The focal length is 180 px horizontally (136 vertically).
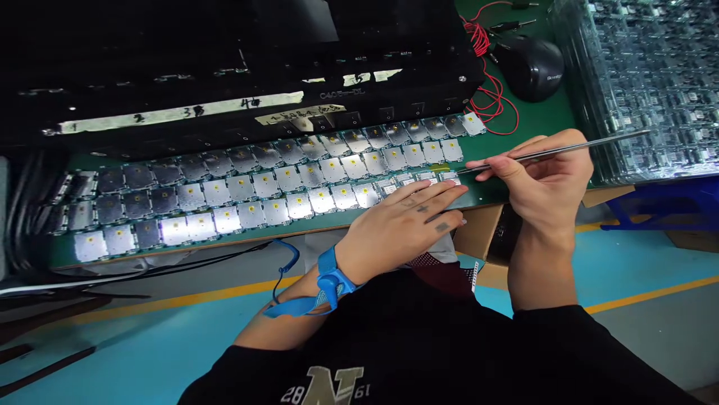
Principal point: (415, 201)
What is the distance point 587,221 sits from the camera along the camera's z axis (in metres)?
1.06

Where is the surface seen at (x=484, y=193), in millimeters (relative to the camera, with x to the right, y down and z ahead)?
(90, -14, 228)

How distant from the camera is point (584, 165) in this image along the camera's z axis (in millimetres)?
135

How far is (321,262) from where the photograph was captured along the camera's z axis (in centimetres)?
16.6

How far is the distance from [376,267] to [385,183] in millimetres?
109

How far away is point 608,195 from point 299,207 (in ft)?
3.20

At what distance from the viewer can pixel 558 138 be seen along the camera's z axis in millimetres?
131

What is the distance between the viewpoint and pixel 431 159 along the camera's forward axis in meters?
0.20

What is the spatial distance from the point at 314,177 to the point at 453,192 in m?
0.15

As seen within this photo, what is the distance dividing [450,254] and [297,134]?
1.277 feet

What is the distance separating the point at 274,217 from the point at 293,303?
0.360 ft

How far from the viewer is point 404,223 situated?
142 millimetres

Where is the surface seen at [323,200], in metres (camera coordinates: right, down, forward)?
(-0.094, -0.002, 0.181)

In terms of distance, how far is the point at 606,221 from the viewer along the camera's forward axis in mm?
1082

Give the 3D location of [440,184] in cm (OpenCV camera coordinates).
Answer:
(2.7, -2.3, 18.5)

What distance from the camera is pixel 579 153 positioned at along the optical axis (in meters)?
0.13

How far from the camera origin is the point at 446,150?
0.663 ft
